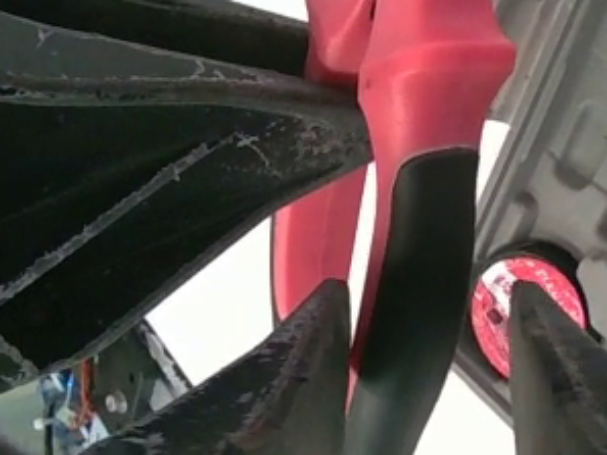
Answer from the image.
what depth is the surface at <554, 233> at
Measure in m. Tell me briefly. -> 0.236 m or so.
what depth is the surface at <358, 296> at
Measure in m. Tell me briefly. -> 0.320 m or so.
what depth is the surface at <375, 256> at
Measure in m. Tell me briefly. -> 0.135 m or so.
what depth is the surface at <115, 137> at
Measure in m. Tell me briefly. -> 0.132 m or so.
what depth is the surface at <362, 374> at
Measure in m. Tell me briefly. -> 0.141 m or so.
